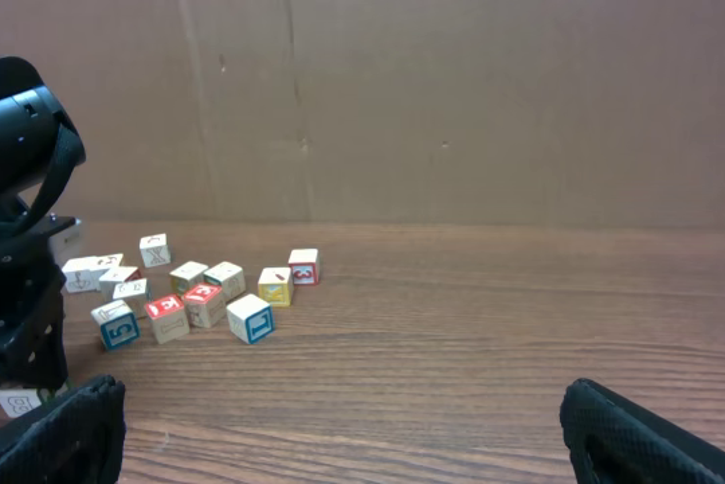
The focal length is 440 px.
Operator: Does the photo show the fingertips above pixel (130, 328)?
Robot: No
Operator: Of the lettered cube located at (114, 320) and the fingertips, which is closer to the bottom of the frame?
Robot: The fingertips
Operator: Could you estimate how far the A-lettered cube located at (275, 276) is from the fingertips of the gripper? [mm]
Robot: 366 mm
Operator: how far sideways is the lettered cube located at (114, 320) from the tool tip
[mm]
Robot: Left by 224 mm
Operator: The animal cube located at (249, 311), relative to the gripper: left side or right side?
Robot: Left
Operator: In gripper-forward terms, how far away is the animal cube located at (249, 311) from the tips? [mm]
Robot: 261 mm
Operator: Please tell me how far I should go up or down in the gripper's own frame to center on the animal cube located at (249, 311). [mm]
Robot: Down by 152 mm
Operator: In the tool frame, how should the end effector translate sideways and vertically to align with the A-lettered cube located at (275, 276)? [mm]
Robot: Left by 84 mm, then down by 150 mm
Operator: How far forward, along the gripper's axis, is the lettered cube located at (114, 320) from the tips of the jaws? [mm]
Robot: 261 mm
